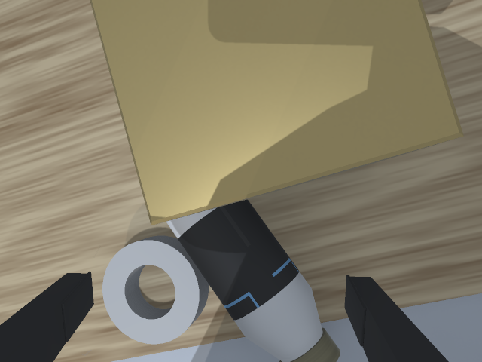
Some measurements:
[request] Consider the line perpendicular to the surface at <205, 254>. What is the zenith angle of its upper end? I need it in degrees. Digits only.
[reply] 22
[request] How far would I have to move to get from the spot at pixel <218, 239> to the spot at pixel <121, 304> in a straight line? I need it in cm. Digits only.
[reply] 8.4
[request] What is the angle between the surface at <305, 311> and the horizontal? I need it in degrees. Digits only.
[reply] 54
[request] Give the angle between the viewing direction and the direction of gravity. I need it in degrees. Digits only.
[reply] 12
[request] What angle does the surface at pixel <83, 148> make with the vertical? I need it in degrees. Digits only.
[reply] 90
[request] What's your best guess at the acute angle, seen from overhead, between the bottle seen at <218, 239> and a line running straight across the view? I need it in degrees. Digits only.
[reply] 53
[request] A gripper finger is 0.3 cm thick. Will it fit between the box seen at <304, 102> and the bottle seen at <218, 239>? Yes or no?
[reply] Yes.
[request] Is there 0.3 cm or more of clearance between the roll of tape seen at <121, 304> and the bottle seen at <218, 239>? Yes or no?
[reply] Yes.
